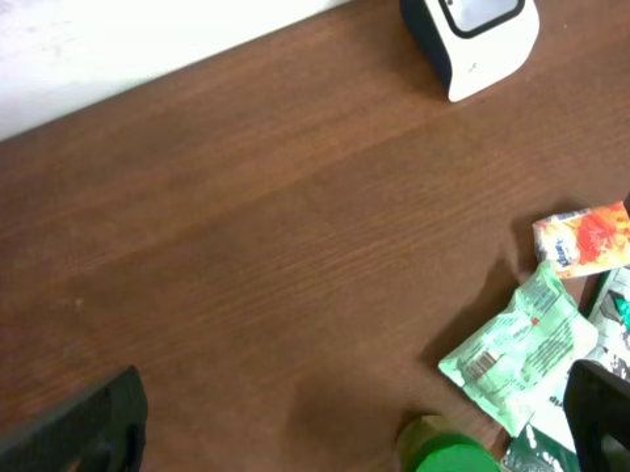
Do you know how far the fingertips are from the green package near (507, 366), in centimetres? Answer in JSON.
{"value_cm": 28.1}
